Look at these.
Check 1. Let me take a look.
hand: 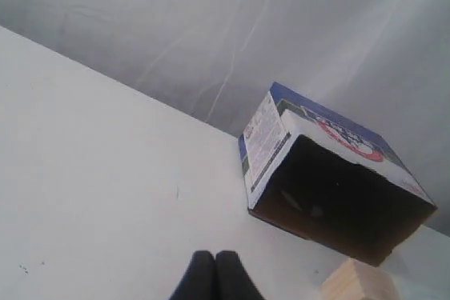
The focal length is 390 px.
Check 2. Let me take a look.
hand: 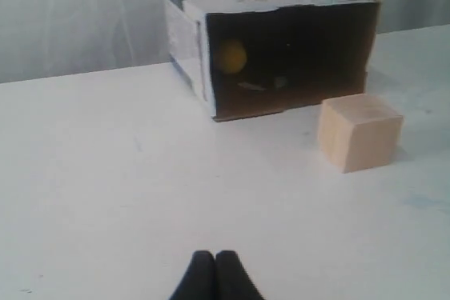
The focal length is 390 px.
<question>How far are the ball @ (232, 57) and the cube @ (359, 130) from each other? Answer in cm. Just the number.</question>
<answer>18</answer>
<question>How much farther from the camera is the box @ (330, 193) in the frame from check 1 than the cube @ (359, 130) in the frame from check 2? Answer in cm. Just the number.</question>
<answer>17</answer>
